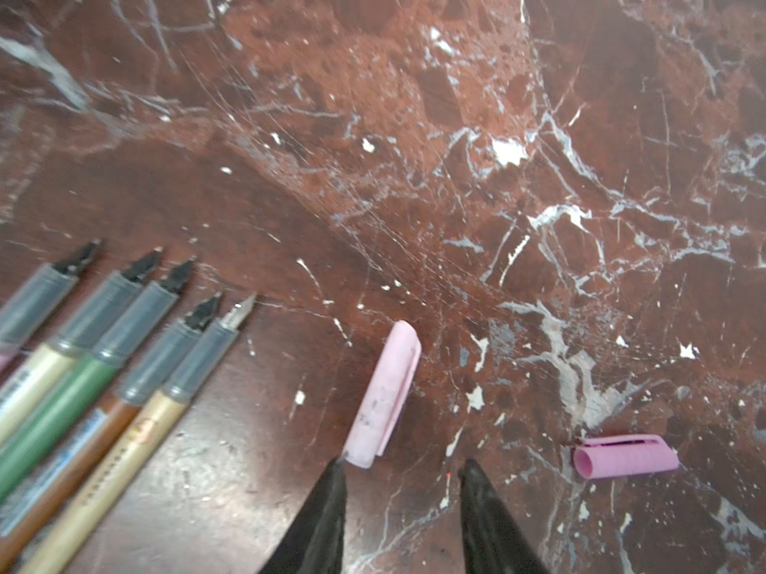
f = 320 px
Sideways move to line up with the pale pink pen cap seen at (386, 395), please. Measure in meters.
left: 0.004 metres

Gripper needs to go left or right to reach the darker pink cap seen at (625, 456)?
right

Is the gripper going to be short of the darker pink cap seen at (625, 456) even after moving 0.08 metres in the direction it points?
nope

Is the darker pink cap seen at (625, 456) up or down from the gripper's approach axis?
down

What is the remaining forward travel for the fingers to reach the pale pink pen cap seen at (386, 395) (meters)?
0.043 metres

